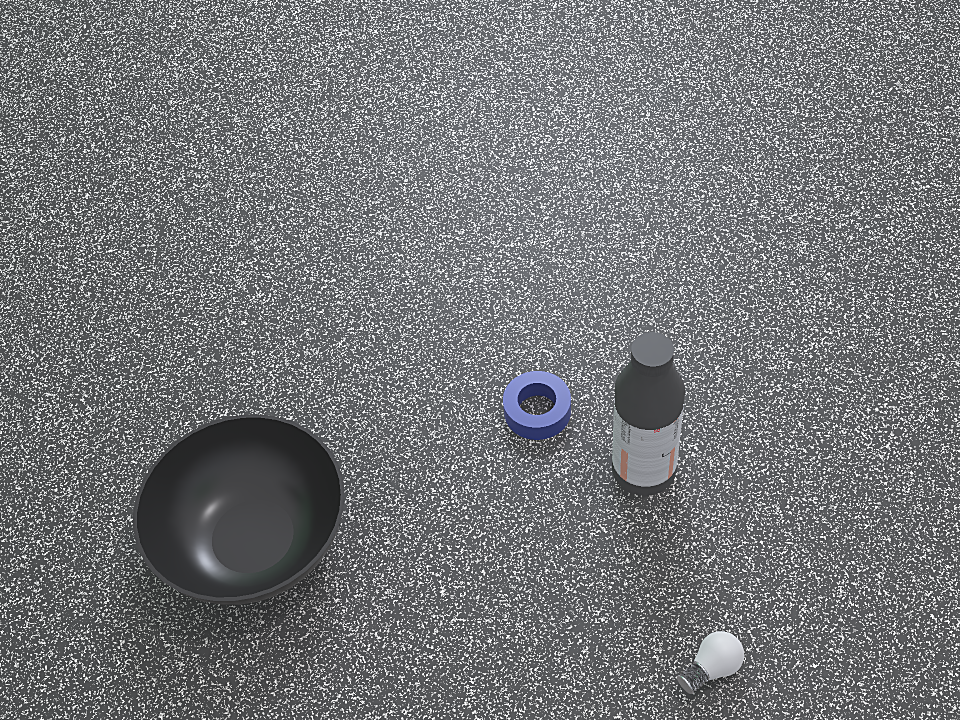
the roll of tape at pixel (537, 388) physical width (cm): 5
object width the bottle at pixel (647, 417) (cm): 5
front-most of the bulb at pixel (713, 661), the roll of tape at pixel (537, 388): bulb
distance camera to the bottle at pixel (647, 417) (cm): 98
